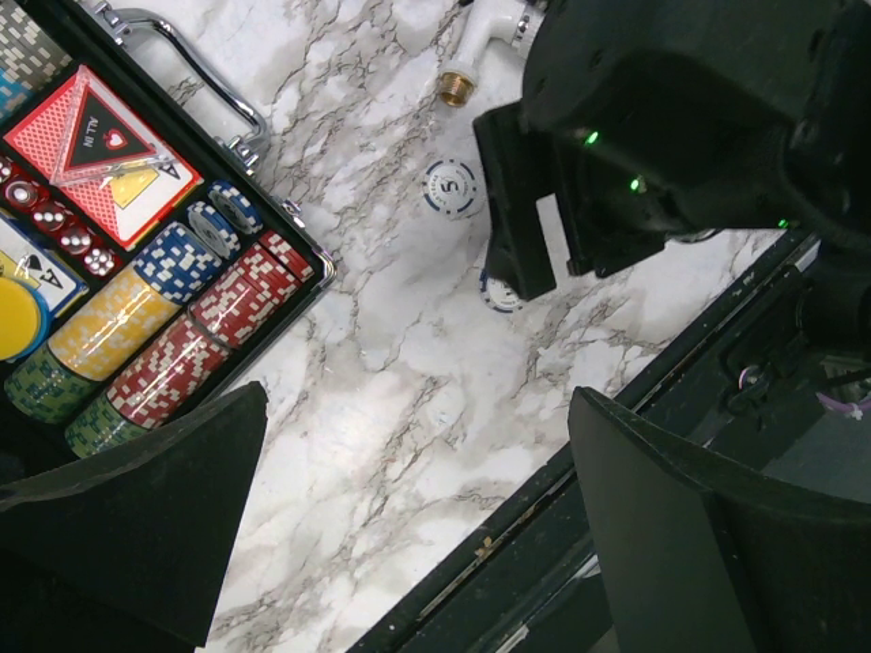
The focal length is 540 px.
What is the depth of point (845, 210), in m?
0.16
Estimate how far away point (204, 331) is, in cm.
32.6
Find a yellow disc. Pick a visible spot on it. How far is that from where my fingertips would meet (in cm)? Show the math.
Where the fingertips would meet: at (416, 400), depth ≈ 14.9 cm
Yellow disc: at (19, 325), depth ≈ 31.2 cm
Ahead = object depth − fingertip depth = 31.2 − 14.9 = 16.3 cm
Right of the fingertips ≈ -24.2 cm
Down from the fingertips ≈ -2.3 cm
Total distance = √(ahead² + right² + down²) = √(16.3² + (-24.2)² + (-2.3)²) = 29.3 cm
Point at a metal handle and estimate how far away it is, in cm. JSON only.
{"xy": [123, 23], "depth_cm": 32.0}
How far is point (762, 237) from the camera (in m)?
0.46
